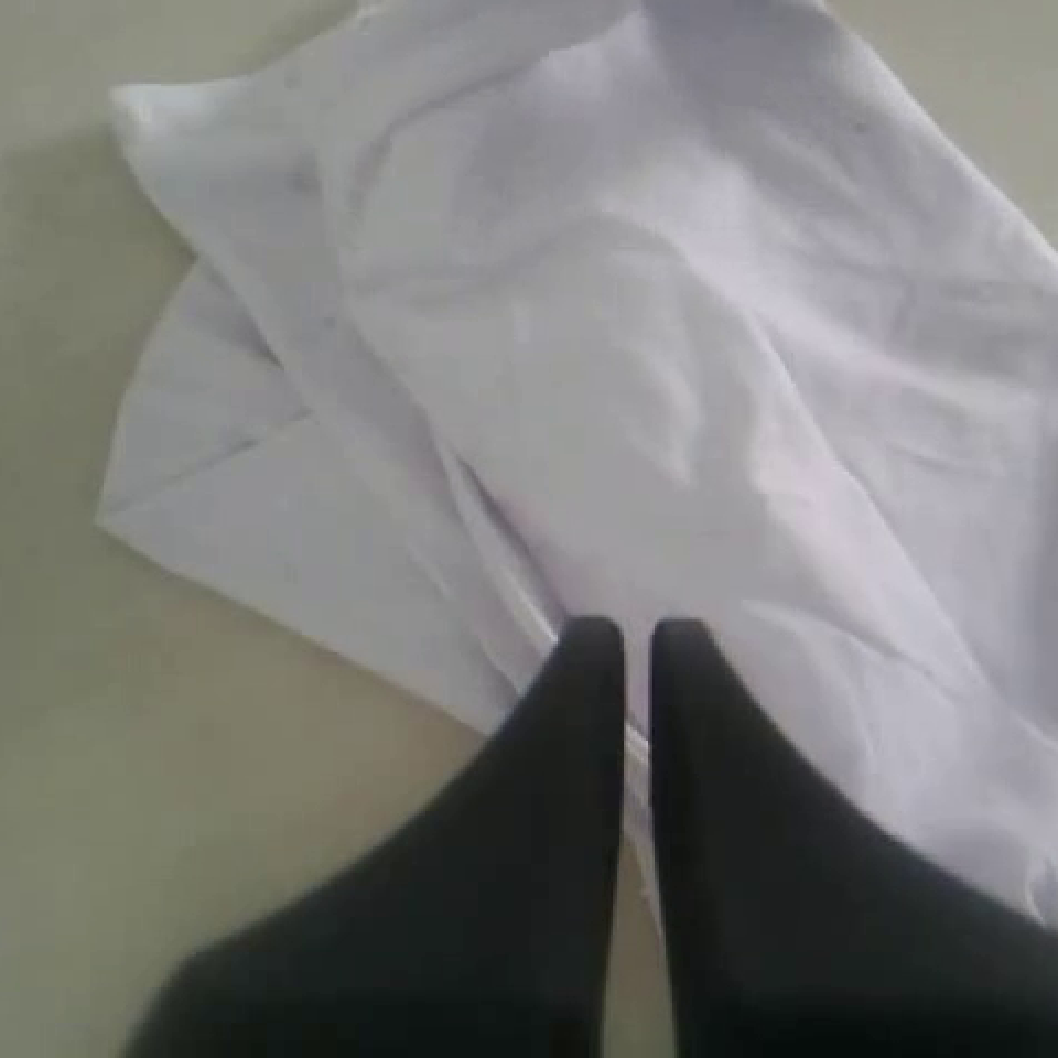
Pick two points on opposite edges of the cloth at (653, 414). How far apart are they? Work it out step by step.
True size ~ 25.1 cm
Opposite edges: (464, 720), (875, 57)
Size in the image = sqrt((875 - 464)**2 + (720 - 57)**2) = 780 px
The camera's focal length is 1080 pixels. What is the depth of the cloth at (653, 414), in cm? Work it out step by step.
Distance = focal length * true size / size in the image = 1080 * 25.1 / 780 = 34.8 cm
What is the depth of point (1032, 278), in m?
0.35
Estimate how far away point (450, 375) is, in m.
0.32
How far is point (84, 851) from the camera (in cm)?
27.8
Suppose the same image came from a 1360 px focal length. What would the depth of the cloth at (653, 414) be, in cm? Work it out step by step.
Distance = focal length * true size / size in the image = 1360 * 25.1 / 780 = 43.8 cm
